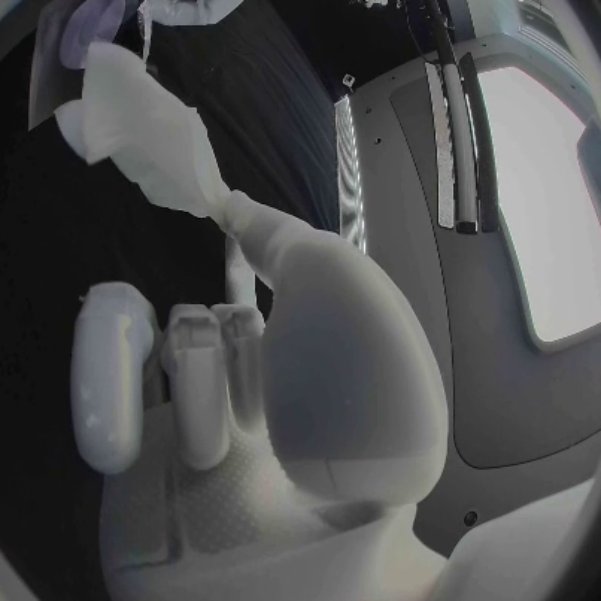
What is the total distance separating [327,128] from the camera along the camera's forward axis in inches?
71.85

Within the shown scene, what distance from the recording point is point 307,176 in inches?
53.75

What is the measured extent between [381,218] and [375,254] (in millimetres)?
261

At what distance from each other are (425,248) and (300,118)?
1239mm

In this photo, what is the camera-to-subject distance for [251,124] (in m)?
0.90

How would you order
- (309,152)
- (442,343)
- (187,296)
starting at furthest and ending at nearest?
(309,152) → (442,343) → (187,296)

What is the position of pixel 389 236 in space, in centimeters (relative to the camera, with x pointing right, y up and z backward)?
(69.4, 38.3, -144.0)

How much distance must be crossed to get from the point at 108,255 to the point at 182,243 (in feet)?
0.77

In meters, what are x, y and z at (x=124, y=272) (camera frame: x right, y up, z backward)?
(-0.467, 0.056, -0.399)

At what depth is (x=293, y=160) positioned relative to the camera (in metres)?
1.22

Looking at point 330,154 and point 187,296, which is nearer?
point 187,296

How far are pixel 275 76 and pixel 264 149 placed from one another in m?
0.66

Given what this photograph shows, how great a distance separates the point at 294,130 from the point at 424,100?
1.39 metres

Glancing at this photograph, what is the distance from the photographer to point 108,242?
360 mm

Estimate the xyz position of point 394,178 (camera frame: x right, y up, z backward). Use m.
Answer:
(0.825, 0.816, -1.506)

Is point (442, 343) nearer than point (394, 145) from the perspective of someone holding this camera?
Yes

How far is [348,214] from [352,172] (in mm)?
414

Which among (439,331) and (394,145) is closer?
(439,331)

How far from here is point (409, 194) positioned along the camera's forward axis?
1.40 metres

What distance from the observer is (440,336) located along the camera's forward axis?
3.576 feet

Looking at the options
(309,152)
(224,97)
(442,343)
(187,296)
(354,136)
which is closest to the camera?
(187,296)

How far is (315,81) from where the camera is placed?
175.9cm

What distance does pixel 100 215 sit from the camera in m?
0.34
